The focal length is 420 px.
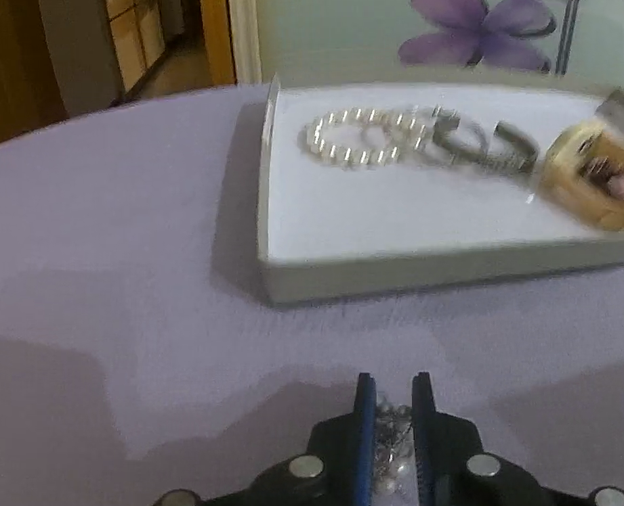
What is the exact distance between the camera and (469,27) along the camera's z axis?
2.052ft

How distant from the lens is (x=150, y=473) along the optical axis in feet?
0.434

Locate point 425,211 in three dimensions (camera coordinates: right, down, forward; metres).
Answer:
(0.061, -0.023, 0.220)

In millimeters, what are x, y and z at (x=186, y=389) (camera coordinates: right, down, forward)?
(-52, 53, 156)

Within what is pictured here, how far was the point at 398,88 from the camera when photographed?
1.036 ft

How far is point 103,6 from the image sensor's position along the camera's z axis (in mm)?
1996

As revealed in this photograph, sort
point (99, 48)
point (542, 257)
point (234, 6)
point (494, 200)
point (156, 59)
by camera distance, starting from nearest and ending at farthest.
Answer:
point (542, 257)
point (494, 200)
point (234, 6)
point (99, 48)
point (156, 59)

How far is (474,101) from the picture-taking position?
1.020ft

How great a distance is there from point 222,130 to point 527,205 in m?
0.222

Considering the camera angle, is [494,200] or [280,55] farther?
[280,55]

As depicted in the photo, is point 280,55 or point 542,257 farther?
point 280,55

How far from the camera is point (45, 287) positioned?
207 millimetres

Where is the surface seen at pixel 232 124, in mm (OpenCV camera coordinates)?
(-64, -99, 310)

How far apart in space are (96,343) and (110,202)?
0.374 ft

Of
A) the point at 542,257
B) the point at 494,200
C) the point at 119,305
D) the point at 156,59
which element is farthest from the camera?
the point at 156,59

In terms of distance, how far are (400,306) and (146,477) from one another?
0.415ft

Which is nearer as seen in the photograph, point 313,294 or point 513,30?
point 313,294

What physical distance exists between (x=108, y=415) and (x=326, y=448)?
0.375 feet

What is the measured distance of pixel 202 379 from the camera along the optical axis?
15.9 centimetres

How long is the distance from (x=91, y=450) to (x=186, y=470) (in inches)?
1.80

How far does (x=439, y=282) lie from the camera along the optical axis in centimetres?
17.4

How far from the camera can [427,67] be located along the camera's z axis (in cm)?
30.6

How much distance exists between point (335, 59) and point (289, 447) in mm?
686
